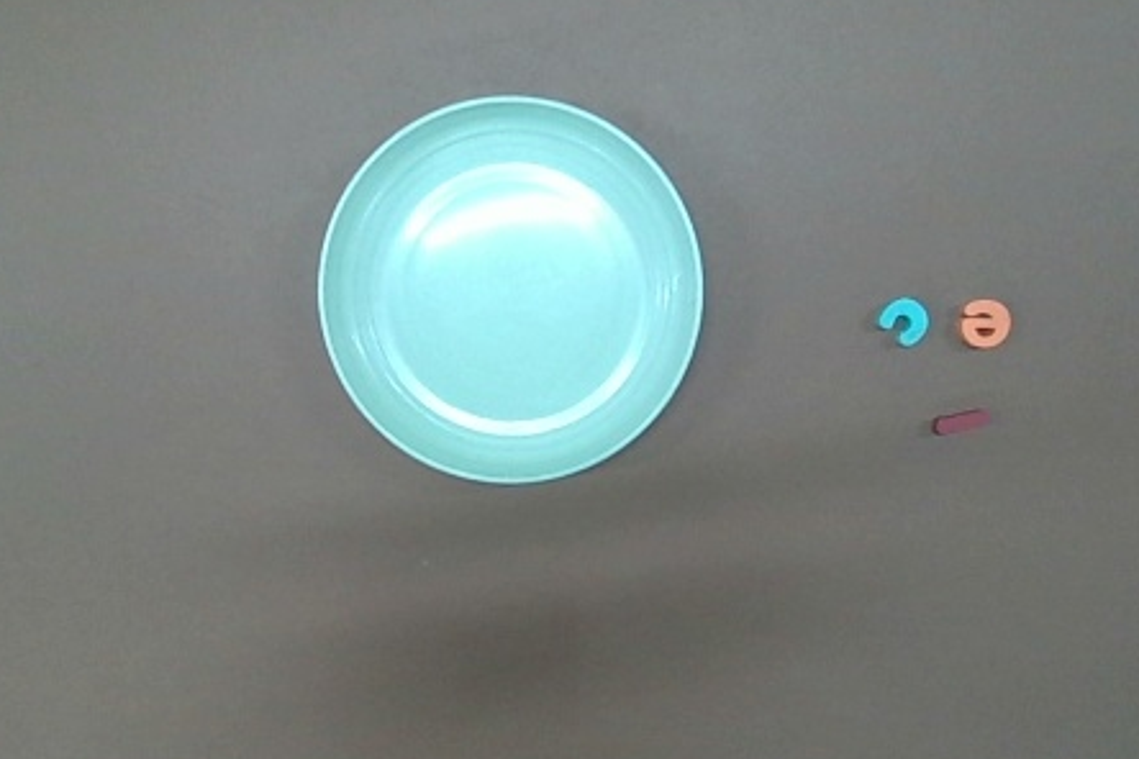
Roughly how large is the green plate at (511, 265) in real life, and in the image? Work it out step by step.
True span ≈ 19.8 cm
Edge pixels: (510, 98), (510, 483)
Apparent span = 483 − 98 = 385 px
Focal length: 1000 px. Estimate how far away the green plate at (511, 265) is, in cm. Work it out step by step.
Depth = focal length × true span ÷ apparent span = 1000 × 19.8 ÷ 385 = 51.4 cm
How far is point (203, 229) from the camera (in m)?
0.54
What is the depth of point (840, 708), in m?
0.56
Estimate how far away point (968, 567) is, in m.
0.54
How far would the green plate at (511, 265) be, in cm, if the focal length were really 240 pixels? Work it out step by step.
Depth = focal length × true span ÷ apparent span = 240 × 19.8 ÷ 385 = 12.3 cm
